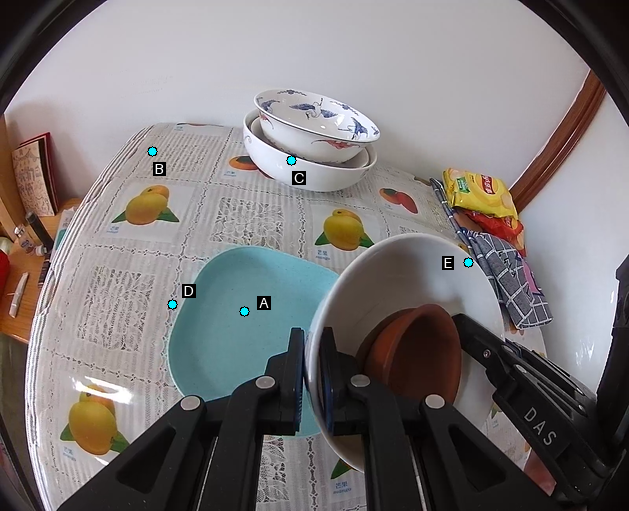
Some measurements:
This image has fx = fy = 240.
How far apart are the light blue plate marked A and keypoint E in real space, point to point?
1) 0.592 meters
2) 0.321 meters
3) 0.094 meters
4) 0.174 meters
4
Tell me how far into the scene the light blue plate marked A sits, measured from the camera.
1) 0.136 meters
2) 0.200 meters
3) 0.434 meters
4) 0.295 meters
2
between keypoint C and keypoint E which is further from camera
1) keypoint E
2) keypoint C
2
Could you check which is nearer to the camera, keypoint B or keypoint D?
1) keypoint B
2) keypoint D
2
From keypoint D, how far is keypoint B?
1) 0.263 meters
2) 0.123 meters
1
